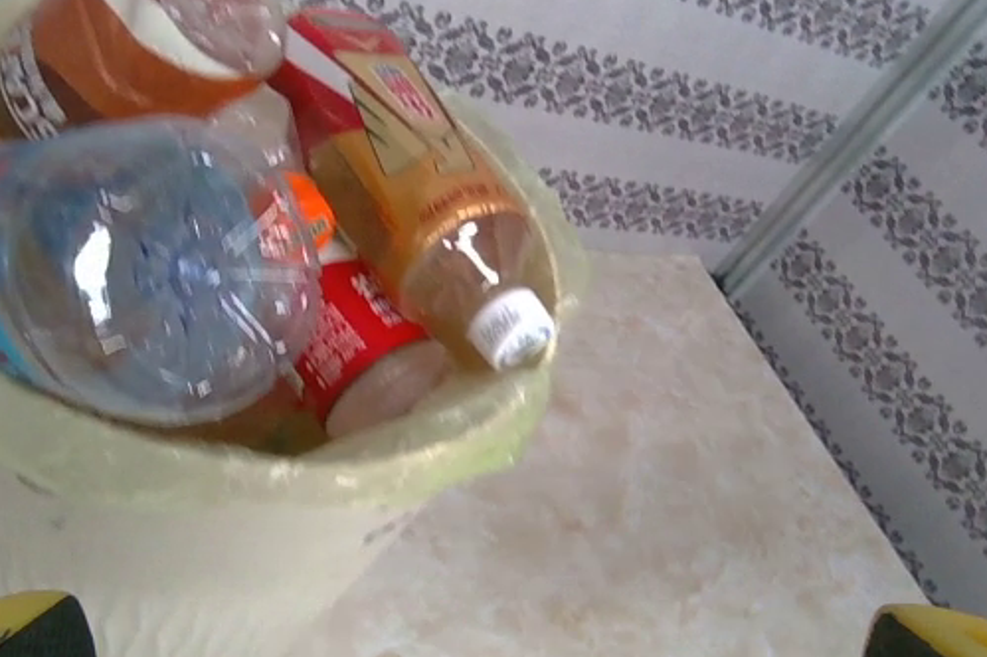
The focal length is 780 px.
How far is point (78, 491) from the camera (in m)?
0.22
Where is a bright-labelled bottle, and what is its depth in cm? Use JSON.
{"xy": [123, 266], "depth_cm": 16.6}
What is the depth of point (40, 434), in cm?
21.0
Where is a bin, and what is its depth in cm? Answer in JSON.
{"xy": [198, 553], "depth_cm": 26.3}
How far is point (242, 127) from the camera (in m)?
0.28
